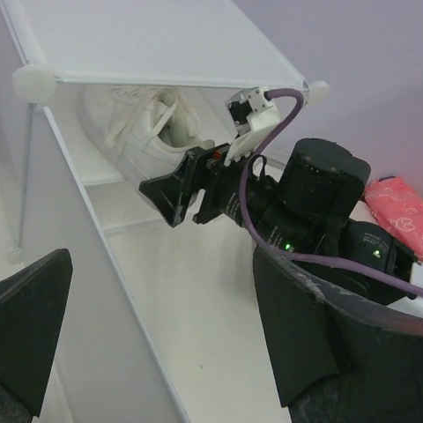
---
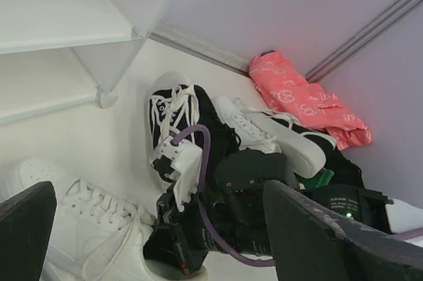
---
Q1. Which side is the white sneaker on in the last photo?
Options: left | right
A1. left

